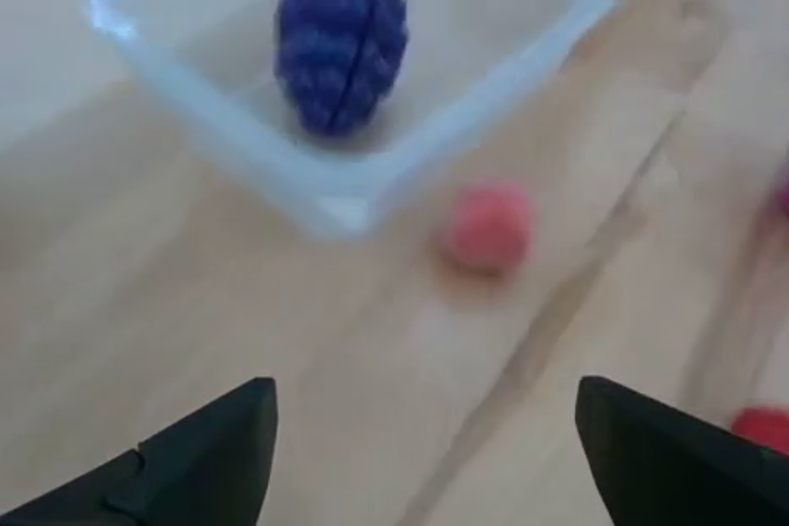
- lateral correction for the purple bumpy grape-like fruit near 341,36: left
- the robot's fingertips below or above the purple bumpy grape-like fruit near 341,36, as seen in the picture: below
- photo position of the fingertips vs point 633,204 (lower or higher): lower
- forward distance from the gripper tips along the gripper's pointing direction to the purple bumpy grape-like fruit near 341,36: 0.108 m
